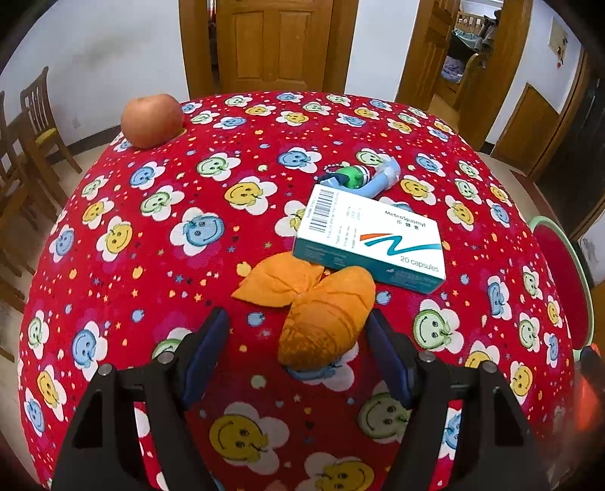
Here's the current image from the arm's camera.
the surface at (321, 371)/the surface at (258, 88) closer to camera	surface at (321, 371)
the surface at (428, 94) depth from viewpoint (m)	1.603
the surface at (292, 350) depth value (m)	0.095
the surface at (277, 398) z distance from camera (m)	0.094
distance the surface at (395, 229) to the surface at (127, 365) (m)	0.176
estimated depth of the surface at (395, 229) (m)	0.128
